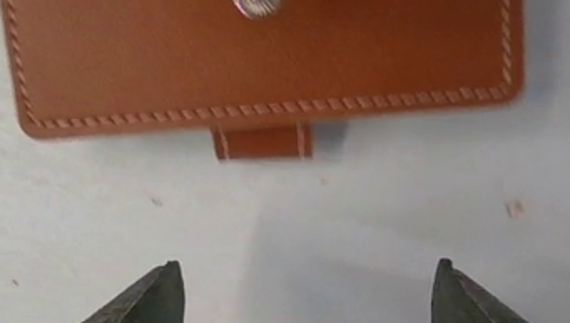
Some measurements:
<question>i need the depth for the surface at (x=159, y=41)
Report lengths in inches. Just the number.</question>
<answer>5.9</answer>
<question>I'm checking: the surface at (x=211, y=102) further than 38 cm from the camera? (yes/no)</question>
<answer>No.</answer>
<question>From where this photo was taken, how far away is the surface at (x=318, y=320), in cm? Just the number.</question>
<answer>18.2</answer>
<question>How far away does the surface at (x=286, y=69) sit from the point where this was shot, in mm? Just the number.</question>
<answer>149</answer>
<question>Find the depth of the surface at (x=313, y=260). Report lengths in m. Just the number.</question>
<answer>0.178</answer>
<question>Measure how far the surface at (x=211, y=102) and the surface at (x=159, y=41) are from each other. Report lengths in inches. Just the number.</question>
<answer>0.6</answer>
